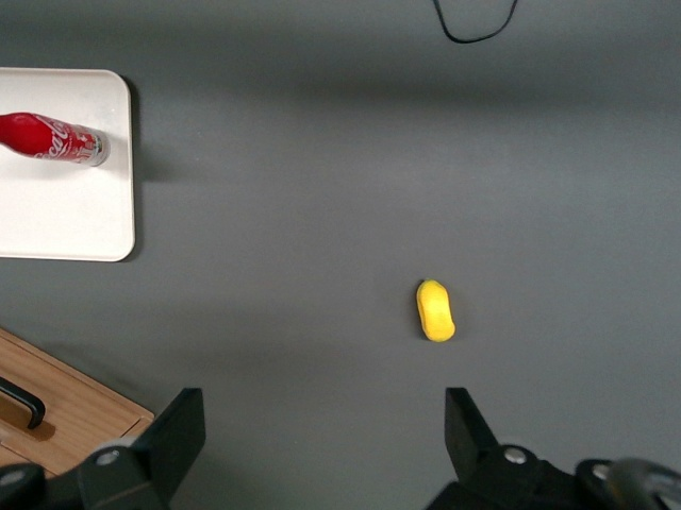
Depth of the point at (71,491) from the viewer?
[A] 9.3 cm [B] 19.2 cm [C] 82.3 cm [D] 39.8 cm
A
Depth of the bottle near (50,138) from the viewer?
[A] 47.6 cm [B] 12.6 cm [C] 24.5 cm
A
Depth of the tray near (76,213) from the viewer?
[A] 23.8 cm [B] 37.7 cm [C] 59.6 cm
C
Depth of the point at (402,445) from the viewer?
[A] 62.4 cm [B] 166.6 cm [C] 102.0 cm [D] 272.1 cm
A
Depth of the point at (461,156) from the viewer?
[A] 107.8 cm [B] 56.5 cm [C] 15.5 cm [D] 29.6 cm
B
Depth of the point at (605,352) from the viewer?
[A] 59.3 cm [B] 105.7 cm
A
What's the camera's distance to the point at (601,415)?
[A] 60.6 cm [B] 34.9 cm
A
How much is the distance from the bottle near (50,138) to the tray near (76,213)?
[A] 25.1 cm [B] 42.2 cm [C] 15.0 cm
C
